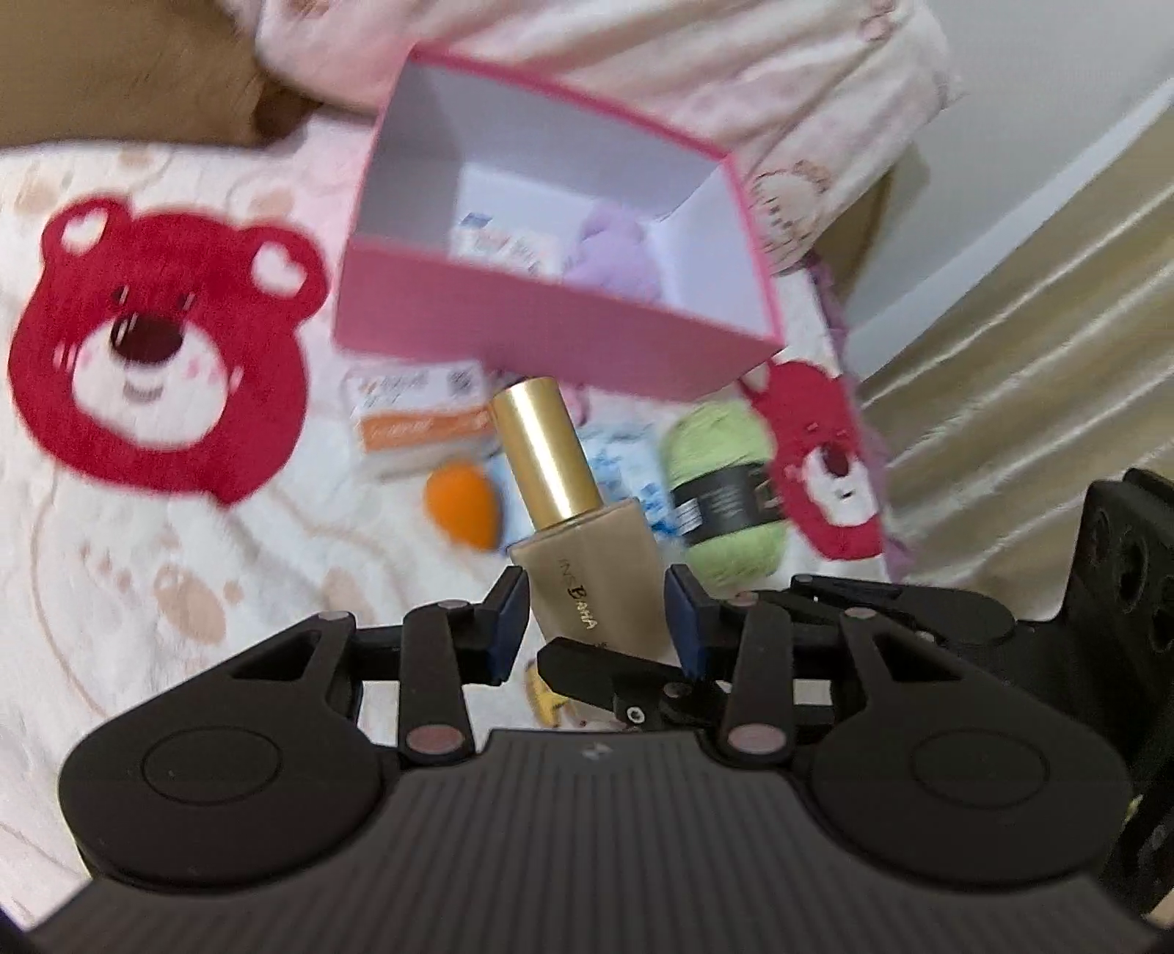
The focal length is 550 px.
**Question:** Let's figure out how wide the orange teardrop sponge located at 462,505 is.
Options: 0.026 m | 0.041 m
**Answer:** 0.041 m

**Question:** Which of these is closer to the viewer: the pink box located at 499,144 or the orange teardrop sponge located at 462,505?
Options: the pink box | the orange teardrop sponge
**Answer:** the orange teardrop sponge

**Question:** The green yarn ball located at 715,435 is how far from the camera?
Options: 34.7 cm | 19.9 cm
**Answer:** 34.7 cm

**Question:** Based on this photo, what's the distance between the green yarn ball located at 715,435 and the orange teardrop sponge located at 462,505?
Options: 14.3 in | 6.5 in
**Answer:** 6.5 in

